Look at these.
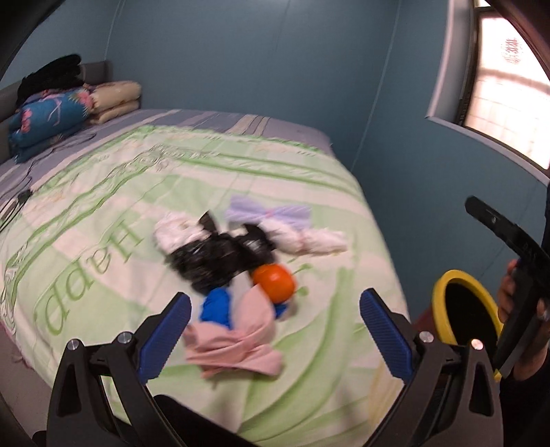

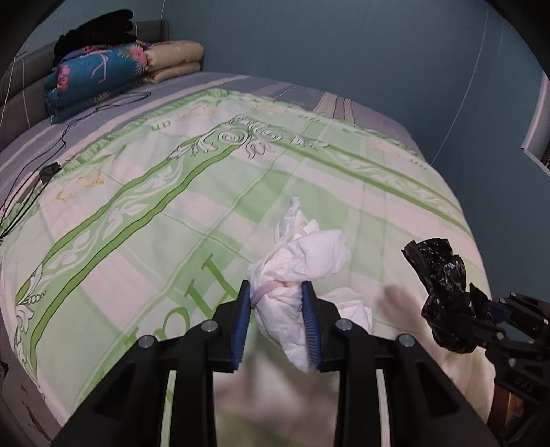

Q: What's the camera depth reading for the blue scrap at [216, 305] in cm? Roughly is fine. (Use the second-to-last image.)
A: 20 cm
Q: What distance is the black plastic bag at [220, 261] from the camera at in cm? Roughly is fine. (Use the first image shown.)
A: 22 cm
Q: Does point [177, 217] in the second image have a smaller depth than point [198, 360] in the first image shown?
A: no
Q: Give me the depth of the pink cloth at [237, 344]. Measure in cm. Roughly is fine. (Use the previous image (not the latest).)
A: 16 cm
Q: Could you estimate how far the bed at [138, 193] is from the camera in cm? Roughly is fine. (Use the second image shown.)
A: 26 cm
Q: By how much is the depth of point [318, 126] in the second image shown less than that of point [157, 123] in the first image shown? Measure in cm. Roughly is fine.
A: 48 cm
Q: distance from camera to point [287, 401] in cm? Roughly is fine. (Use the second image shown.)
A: 13 cm
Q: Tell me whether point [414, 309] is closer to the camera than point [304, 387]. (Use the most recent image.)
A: no
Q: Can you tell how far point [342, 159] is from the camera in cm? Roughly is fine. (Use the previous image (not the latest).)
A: 168 cm
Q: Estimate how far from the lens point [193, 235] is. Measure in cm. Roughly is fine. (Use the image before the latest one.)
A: 25 cm
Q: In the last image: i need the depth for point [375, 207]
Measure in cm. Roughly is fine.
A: 33 cm
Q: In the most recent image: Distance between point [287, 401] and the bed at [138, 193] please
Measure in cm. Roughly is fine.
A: 32 cm
